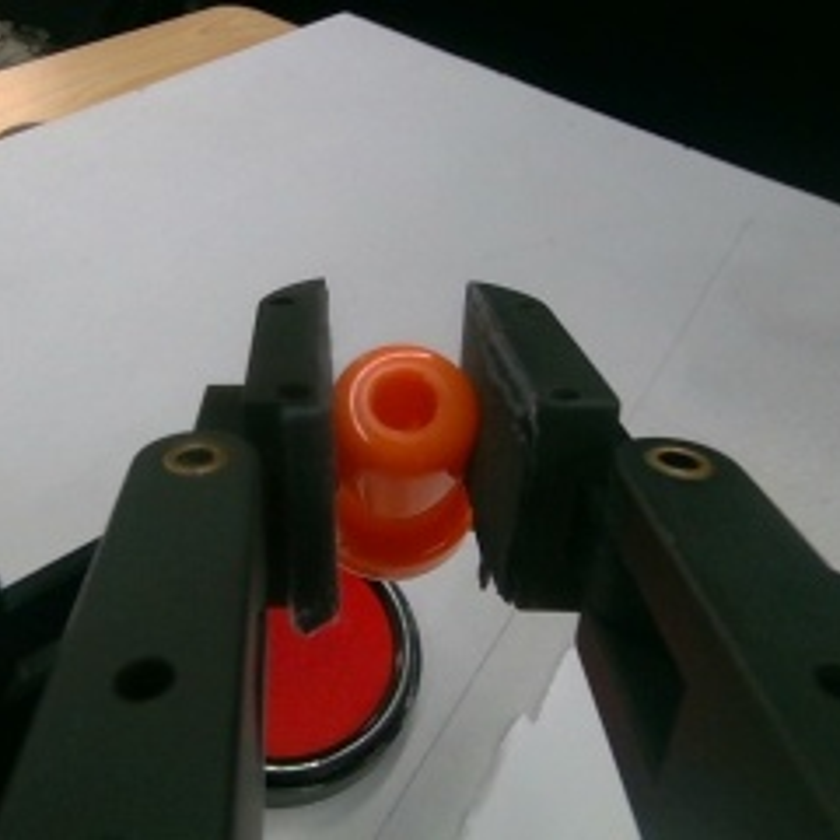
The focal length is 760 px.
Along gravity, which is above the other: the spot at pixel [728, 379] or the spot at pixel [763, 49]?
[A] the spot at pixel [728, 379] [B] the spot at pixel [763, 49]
[B] the spot at pixel [763, 49]
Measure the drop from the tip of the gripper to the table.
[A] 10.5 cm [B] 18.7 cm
[A] 10.5 cm
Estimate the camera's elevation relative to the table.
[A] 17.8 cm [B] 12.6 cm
[A] 17.8 cm
